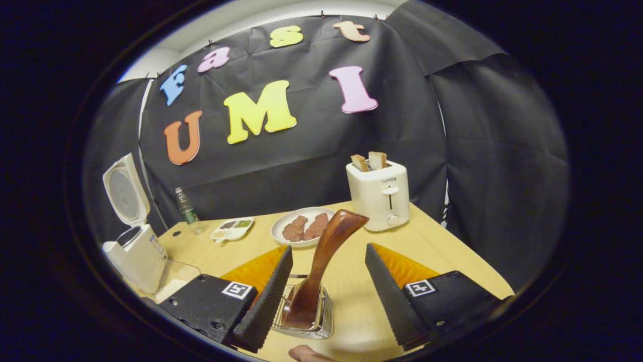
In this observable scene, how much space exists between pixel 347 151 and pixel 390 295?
0.74 metres

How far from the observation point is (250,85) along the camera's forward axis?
0.67 metres

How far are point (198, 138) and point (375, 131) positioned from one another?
3.224 feet

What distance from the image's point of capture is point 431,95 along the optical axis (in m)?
0.62

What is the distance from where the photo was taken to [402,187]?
35.5 centimetres

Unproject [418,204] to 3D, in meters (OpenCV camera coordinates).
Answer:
(0.558, 0.150, 0.802)

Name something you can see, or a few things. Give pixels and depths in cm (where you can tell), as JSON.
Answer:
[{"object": "wooden spoon", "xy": [323, 261], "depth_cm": 13.3}, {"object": "chopstick holder", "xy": [323, 317]}]

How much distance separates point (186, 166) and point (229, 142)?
1.144 feet

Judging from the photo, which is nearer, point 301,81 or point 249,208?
point 301,81

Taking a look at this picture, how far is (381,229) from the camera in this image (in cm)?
39.5

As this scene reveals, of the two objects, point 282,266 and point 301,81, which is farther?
point 301,81

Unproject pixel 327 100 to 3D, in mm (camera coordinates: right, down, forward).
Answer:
(28, -446, 701)

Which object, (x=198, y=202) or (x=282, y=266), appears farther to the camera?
(x=198, y=202)

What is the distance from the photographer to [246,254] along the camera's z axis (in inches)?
15.27

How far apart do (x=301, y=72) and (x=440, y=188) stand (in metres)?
1.05

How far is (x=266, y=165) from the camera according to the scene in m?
0.76

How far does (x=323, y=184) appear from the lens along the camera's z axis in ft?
2.65

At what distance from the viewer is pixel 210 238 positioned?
19.50 inches
